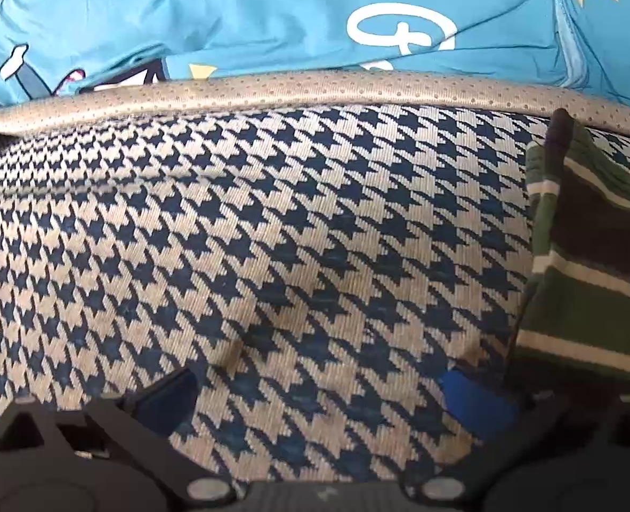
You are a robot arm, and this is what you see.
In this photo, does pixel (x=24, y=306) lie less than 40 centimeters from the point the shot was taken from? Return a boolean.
true
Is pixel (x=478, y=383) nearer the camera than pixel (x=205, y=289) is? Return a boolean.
true
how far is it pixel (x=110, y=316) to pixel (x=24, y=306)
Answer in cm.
about 7.5 centimeters
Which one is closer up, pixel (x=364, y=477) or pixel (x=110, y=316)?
pixel (x=364, y=477)
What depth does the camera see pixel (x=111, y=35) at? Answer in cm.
about 29.0 centimeters
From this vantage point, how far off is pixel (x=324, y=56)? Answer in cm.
about 27.3 centimeters
